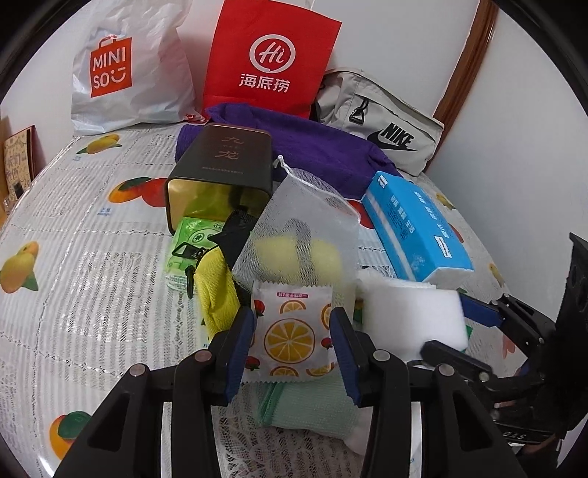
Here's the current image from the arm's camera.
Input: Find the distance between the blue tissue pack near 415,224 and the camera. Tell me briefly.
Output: Roughly 20.4 cm from the viewpoint.
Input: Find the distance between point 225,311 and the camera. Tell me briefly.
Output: Roughly 11.6 cm from the viewpoint.
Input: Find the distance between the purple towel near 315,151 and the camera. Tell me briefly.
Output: Roughly 36.5 cm from the viewpoint.
